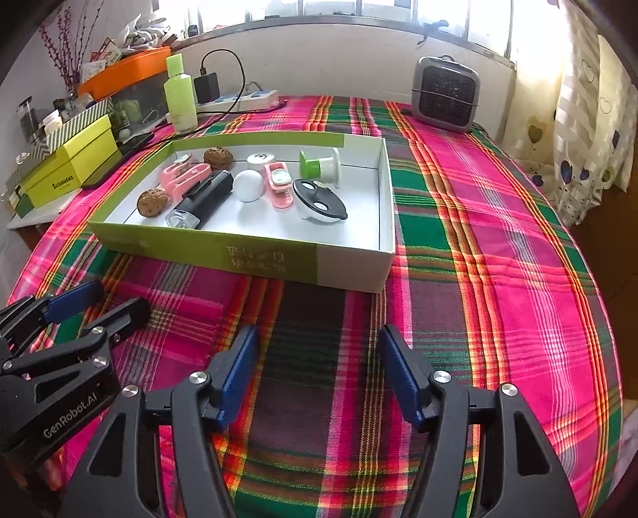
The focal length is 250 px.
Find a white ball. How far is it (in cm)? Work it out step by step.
Position in the image: (249, 187)
Opposite edges: (233, 193), (263, 178)
Apparent size = √((263 - 233)² + (193 - 178)²) = 34 px
Physical size ≈ 2.6 cm
Distance from the camera = focal length · physical size / apparent size = 250 · 2.6 / 34 = 19.1 cm
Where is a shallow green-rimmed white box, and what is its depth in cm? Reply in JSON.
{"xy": [255, 238], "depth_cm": 11.9}
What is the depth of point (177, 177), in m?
0.209
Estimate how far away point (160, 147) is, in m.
0.311
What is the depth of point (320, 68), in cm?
46.2
